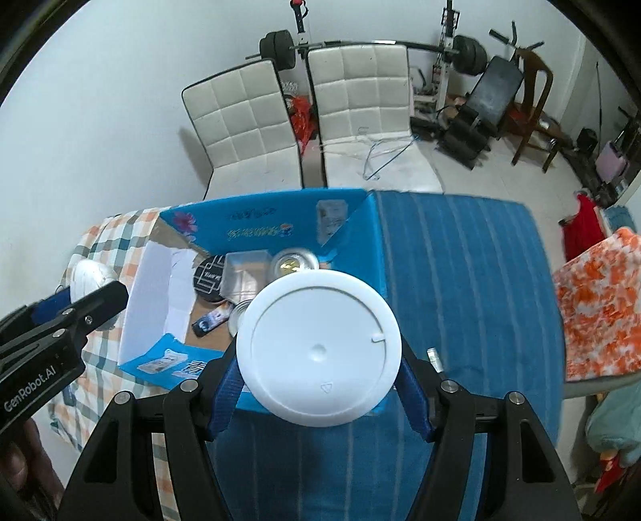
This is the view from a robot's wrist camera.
Q: Identify whichever of the spot at (428, 178) and the black disc at pixel (208, 277) lies farther from the camera.
A: spot at (428, 178)
Q: How far into the scene is the spot at (150, 202), counting from the camera? Answer in inches.
A: 30.3
Q: In three-dimensional space, how far apart are the black disc at pixel (208, 277) and the round white tub at pixel (318, 347)? Answer in inches.
A: 11.5
Q: Which sits further from the lens, the spot at (335, 99) or the round white tub at pixel (318, 347)?
A: spot at (335, 99)
Q: What distance separates the spot at (186, 232) from the camera? Answer in inches.
A: 11.9
Q: Measure the straight-line distance from the spot at (150, 202) to the spot at (186, 232). Answer in inches.
A: 27.7
Q: The spot at (282, 356): more than 6 in from the lens or not? (yes/no)
A: No.
Q: In terms of depth, which comes first from the camera: the spot at (281, 91) or the spot at (497, 365)?
A: spot at (497, 365)
